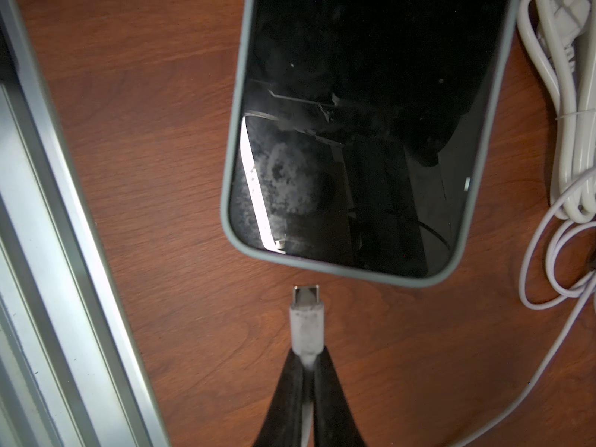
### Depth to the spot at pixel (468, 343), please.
21.2 cm

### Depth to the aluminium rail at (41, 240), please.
16.0 cm

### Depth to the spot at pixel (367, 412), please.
20.4 cm

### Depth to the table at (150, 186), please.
16.4 cm

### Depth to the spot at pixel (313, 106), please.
7.4 cm

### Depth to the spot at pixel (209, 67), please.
16.2 cm

